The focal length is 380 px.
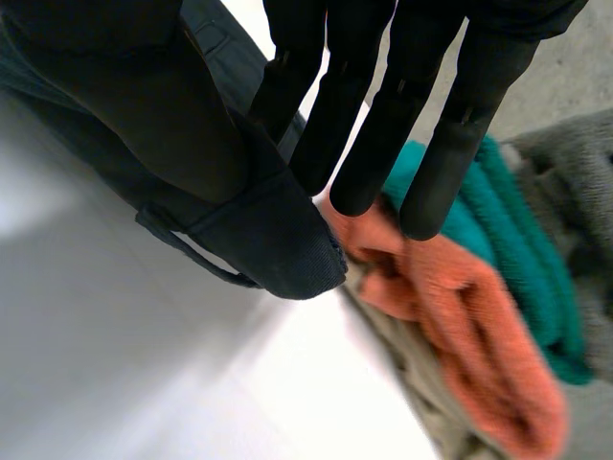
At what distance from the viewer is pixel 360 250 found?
27.2 cm

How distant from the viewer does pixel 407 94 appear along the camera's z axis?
130 millimetres

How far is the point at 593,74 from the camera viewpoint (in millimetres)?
512

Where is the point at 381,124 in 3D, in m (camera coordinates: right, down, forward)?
(0.027, -0.036, 0.132)

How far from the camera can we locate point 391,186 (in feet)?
0.81

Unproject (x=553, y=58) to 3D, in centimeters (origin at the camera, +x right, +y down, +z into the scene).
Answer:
(34.9, -23.5, 52.2)

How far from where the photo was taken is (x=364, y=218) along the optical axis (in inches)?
10.45

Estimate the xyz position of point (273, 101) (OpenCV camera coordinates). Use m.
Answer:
(-0.011, -0.045, 0.136)

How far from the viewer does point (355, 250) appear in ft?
0.89

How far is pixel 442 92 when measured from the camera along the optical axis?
1.943 ft

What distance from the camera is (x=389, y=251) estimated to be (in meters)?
0.26

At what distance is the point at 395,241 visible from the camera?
25.0cm
